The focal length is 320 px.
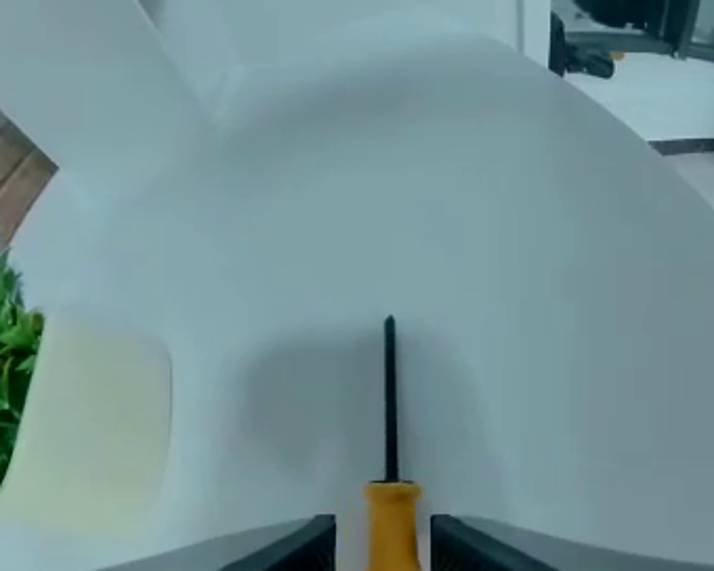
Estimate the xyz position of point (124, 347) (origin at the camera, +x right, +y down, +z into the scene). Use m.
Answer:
(-0.165, 0.036, 0.197)

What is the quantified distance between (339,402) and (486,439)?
65 mm

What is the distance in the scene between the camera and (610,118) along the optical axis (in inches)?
8.22

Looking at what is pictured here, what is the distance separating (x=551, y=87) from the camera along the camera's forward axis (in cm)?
25.3

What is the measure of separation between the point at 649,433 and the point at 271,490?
163 mm

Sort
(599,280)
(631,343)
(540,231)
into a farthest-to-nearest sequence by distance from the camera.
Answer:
(540,231)
(599,280)
(631,343)

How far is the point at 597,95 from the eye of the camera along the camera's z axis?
0.735 feet

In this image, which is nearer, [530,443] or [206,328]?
[530,443]

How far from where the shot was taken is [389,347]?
14.3 centimetres

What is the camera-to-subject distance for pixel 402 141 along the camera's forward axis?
0.24m

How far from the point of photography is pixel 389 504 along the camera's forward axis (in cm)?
9.2

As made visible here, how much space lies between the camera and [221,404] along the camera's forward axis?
0.491 ft

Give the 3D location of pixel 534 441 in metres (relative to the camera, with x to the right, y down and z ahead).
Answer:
(0.069, 0.058, 0.101)

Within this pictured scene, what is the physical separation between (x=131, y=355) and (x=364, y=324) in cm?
16.3

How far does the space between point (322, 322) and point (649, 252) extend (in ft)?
0.59

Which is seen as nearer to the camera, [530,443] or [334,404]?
[530,443]

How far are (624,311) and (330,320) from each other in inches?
5.66

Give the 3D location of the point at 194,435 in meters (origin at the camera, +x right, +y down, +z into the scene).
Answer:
(-0.086, 0.074, 0.143)

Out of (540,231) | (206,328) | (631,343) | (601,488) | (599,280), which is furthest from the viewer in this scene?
(206,328)

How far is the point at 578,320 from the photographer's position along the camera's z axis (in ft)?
0.41

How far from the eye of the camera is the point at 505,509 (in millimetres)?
90

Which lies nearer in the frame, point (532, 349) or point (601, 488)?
point (601, 488)

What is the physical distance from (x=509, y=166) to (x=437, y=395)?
0.16 m
